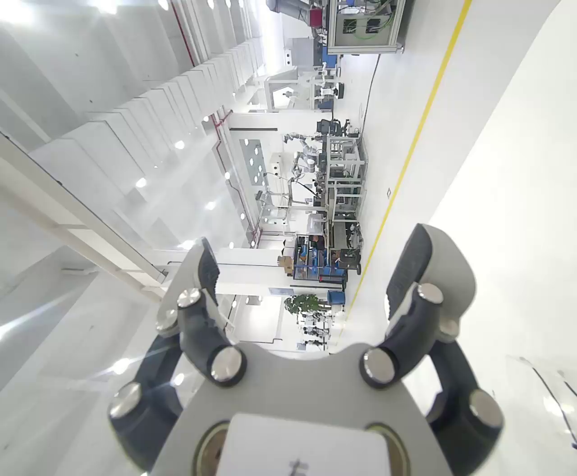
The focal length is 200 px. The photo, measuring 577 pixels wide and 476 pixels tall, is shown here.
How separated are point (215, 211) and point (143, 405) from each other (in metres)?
6.895

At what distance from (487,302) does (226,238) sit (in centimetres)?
716.0

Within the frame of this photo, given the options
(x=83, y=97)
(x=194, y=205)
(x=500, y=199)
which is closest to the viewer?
(x=500, y=199)

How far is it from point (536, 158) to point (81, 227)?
182.20 inches

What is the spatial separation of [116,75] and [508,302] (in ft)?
19.623

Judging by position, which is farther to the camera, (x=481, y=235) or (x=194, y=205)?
(x=194, y=205)

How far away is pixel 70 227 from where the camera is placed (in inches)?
119.18

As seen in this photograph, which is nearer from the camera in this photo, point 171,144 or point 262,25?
point 171,144

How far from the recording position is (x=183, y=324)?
81 mm

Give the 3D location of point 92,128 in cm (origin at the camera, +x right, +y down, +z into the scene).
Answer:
(-296.5, -130.9, 278.5)

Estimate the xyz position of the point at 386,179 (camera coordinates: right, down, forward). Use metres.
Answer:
(1.143, -0.605, 2.822)

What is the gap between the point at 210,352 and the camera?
0.071 m

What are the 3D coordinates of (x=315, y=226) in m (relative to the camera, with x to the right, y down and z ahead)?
(0.235, 0.094, 4.808)

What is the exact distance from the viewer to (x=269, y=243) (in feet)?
25.548

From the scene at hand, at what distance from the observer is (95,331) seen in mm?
4082

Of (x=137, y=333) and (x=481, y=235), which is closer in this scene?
(x=481, y=235)

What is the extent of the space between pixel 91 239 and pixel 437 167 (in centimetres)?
487.3

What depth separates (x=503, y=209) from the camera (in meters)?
0.351

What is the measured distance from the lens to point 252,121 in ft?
20.720

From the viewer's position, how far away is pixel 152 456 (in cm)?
6.1

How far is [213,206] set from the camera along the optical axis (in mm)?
6257

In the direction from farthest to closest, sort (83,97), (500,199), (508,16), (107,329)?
1. (107,329)
2. (83,97)
3. (508,16)
4. (500,199)

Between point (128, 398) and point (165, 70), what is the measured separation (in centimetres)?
650.5
